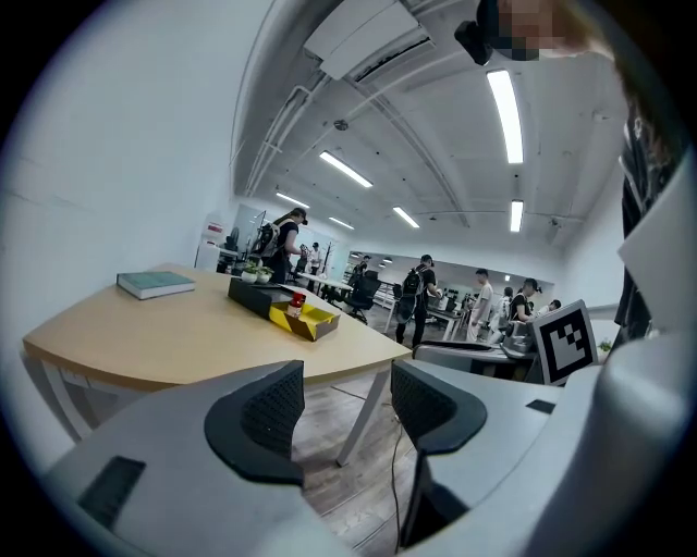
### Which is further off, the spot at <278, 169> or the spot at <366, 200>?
spot at <366, 200>

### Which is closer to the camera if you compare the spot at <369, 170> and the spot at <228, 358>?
spot at <228, 358>

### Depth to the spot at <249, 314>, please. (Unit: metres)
0.51

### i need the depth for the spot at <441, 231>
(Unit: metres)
4.78

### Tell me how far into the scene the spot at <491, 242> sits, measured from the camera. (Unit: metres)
3.93

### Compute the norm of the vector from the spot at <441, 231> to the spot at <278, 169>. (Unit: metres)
5.46

